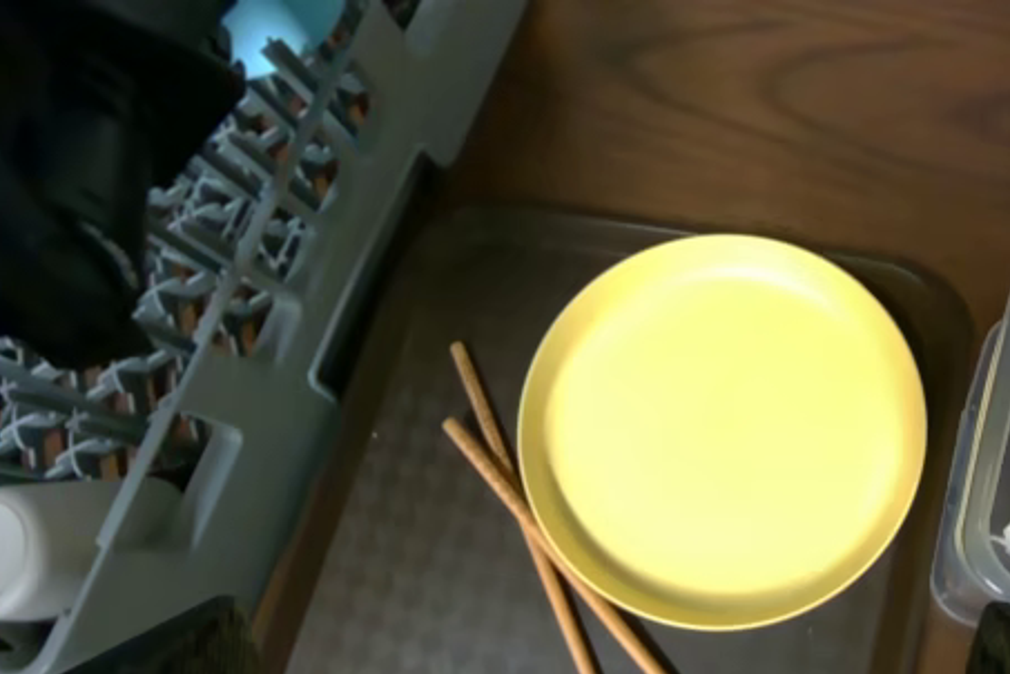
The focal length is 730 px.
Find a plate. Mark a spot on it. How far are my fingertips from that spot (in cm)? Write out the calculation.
Where the fingertips would meet: at (600, 664), depth ≈ 9.5 cm
Plate: at (725, 402), depth ≈ 35.0 cm
Ahead = object depth − fingertip depth = 35.0 − 9.5 = 25.5 cm
Right of the fingertips ≈ 6.0 cm
Down from the fingertips ≈ -3.3 cm
Total distance = √(ahead² + right² + down²) = √(25.5² + 6.0² + (-3.3)²) = 26.4 cm
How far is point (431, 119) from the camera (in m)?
0.413
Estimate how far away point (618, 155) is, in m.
0.411
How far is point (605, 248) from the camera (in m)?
0.392
